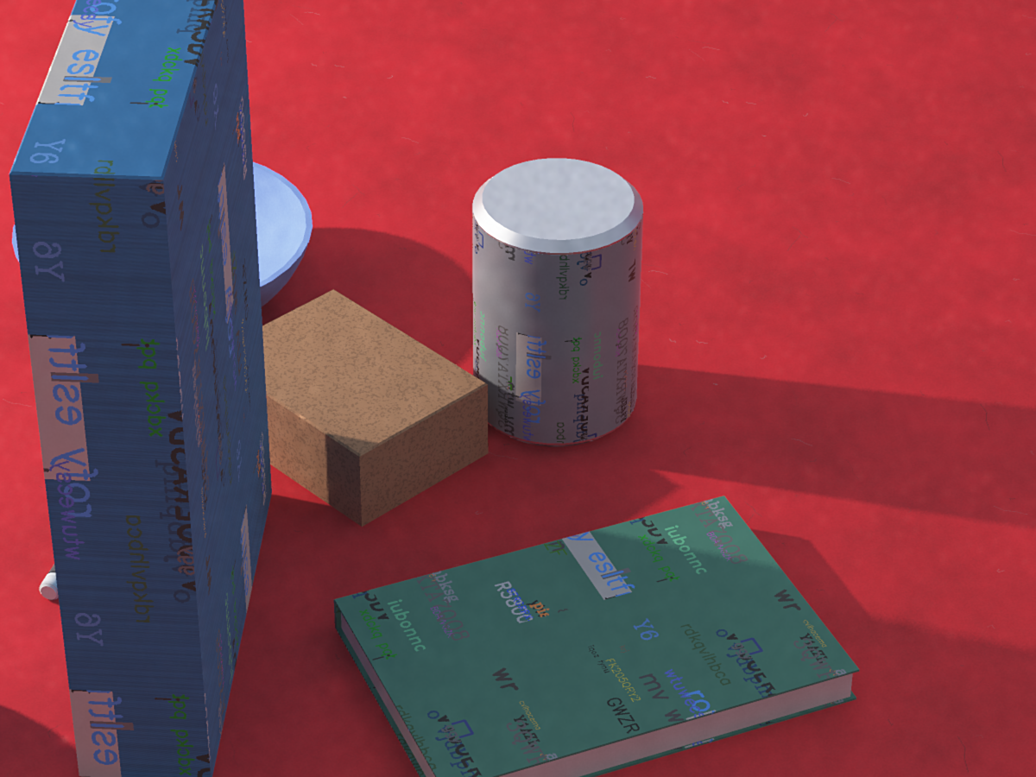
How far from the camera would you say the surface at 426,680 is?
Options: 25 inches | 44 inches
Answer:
44 inches
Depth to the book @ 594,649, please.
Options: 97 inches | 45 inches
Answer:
45 inches
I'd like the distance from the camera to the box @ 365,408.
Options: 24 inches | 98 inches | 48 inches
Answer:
48 inches
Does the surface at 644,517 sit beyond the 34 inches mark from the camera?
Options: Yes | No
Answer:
Yes
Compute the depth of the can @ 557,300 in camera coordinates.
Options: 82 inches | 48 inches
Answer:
48 inches
